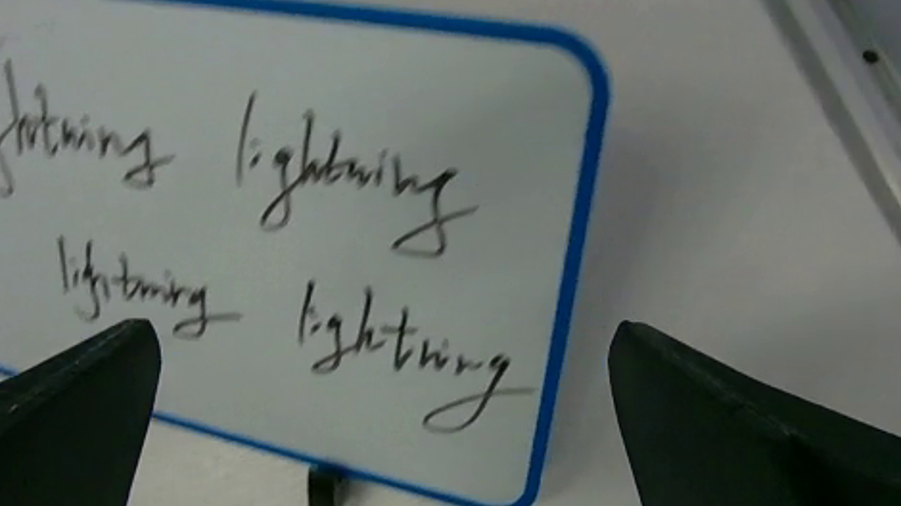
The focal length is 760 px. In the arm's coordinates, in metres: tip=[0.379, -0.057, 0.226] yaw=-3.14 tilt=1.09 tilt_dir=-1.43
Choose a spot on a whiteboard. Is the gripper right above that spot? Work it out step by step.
Whiteboard: at (338, 196)
Going straight down, the gripper lands at: (472, 353)
Error right in the picture ~ -0.042 m
Error up in the picture ~ 0.055 m
Picture right, in the arm's axes = (cos(yaw), sin(yaw)) = (cos(-3.14), sin(-3.14)) = (-1.000, -0.002)
Picture up, in the arm's axes = (-sin(yaw), cos(yaw)) = (0.002, -1.000)
Move = error right * picture right + error up * picture up = -0.042 * (-1.000, -0.002) + 0.055 * (0.002, -1.000) = (0.042, -0.055) m
Goal = tip + move = (0.379, -0.057) + (0.042, -0.055) = (0.421, -0.112) m
Distance to move = sqrt(0.042**2 + (-0.055)**2) = 0.069 m
Lined up (within 0.02 m)? 0.069 >= 0.02, so no
